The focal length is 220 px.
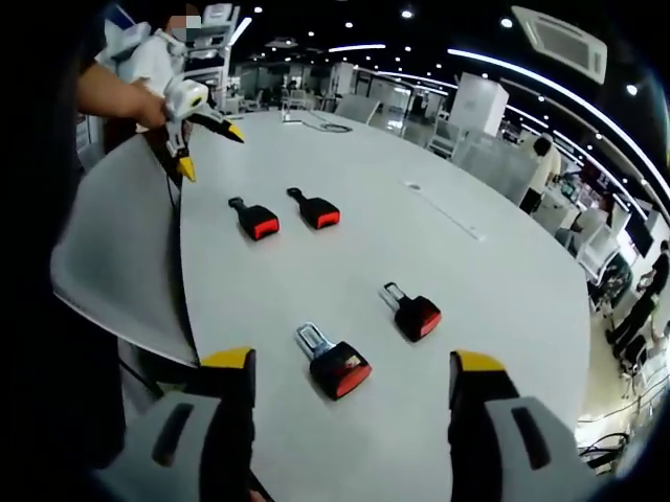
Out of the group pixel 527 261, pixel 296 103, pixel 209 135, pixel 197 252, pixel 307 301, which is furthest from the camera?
pixel 296 103

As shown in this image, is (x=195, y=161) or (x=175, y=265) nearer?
(x=175, y=265)

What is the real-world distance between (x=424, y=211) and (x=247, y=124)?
106.5 cm

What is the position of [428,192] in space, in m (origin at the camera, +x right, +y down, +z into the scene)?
(0.255, -0.187, 0.608)

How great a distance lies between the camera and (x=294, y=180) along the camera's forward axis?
51.3 cm

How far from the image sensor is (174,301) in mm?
236

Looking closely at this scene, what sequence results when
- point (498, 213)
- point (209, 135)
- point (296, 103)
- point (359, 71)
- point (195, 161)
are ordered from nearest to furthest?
point (195, 161), point (498, 213), point (209, 135), point (296, 103), point (359, 71)

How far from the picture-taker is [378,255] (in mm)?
359

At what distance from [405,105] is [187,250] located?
714.2 cm

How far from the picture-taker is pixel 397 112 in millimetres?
5489

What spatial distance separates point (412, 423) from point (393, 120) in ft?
22.635

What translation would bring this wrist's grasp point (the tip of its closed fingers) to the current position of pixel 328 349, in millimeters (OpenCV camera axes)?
(-20, 40, 98)

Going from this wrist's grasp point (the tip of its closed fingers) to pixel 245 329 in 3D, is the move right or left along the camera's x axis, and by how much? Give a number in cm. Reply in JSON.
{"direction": "left", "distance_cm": 11.6}

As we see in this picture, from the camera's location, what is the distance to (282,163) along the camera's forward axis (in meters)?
0.587

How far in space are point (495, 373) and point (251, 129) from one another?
1.208 metres

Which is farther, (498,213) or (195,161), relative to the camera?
(498,213)

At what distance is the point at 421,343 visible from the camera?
0.824ft

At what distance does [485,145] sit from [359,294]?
3.679ft

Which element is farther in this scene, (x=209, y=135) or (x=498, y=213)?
(x=209, y=135)

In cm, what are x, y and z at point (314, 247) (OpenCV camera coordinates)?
(-4.5, -1.3, 34.8)

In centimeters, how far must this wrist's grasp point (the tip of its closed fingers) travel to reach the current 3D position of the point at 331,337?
12.2

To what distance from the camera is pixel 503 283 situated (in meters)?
0.363

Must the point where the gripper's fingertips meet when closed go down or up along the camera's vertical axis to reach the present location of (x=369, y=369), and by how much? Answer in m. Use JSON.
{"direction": "down", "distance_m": 0.051}

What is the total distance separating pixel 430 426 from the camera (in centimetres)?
17.3

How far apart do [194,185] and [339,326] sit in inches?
19.22

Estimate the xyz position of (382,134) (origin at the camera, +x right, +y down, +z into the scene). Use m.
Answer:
(0.242, -0.741, 1.194)

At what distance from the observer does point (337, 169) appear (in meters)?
0.604
